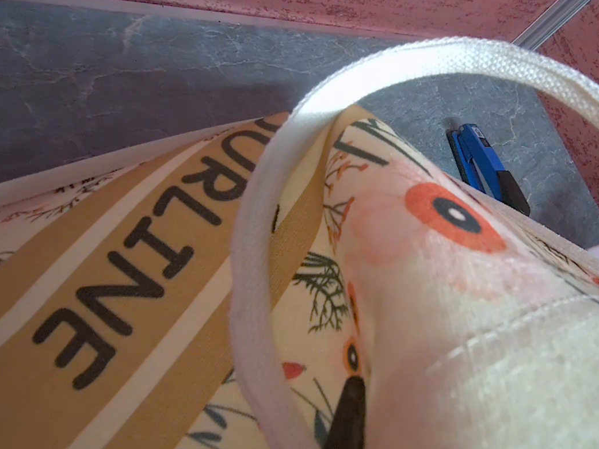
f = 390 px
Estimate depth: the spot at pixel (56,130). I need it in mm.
336 mm
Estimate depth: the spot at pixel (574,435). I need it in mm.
64 mm
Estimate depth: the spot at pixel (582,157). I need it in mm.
670 mm
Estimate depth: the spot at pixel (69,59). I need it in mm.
359 mm
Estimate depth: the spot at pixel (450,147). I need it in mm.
510 mm
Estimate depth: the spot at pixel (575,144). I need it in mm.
677 mm
